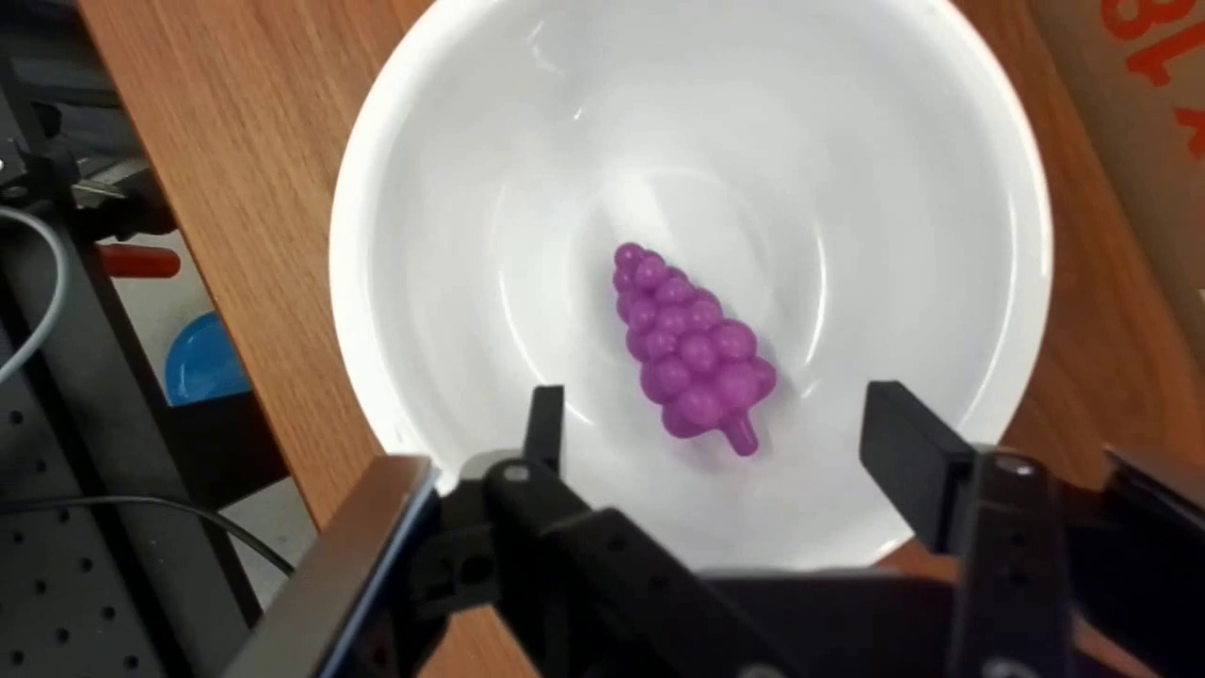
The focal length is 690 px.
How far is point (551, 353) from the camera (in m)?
0.26
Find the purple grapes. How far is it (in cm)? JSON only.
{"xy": [697, 349], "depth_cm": 23.7}
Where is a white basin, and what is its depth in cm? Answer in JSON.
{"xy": [377, 282], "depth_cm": 21.0}
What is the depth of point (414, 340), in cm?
22.2
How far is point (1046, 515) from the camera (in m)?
0.10
